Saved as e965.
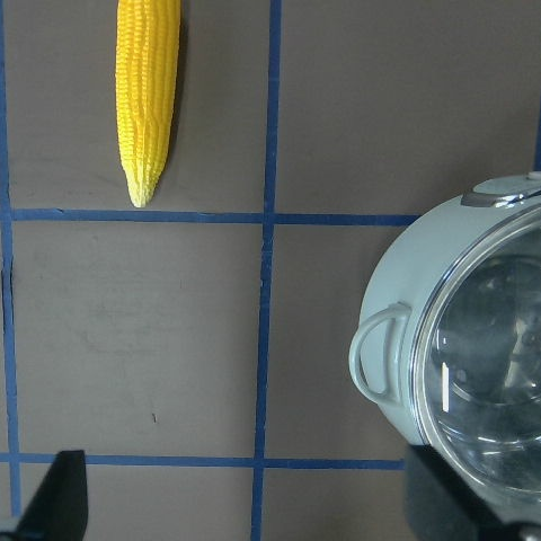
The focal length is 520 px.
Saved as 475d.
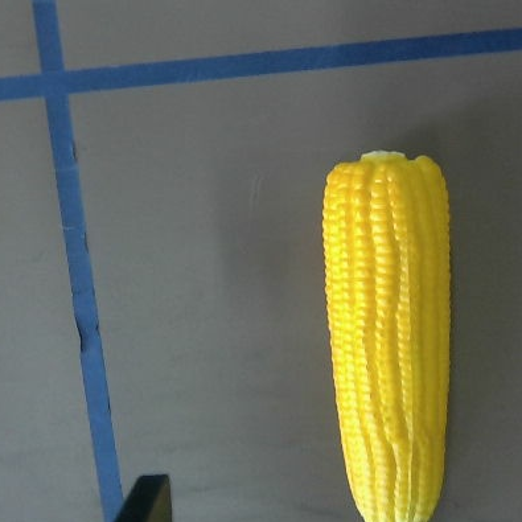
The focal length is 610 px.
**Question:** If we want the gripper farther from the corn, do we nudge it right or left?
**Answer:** left

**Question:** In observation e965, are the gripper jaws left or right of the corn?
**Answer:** right

